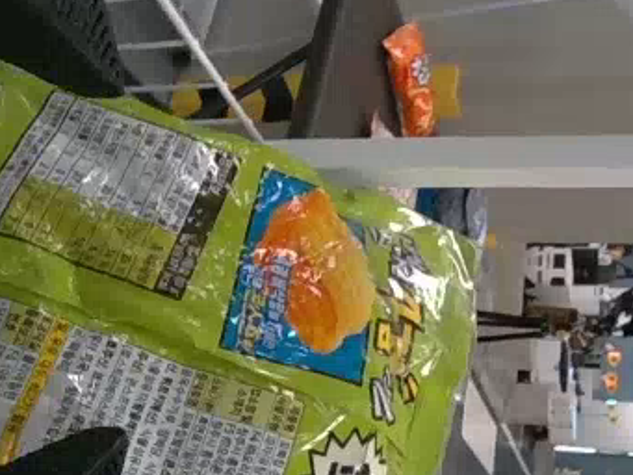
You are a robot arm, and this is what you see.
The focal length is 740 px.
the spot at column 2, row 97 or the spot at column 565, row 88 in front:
The spot at column 2, row 97
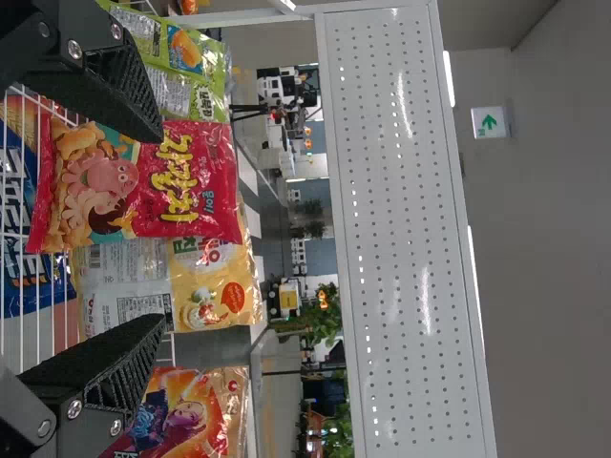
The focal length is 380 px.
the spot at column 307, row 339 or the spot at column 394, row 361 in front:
The spot at column 394, row 361
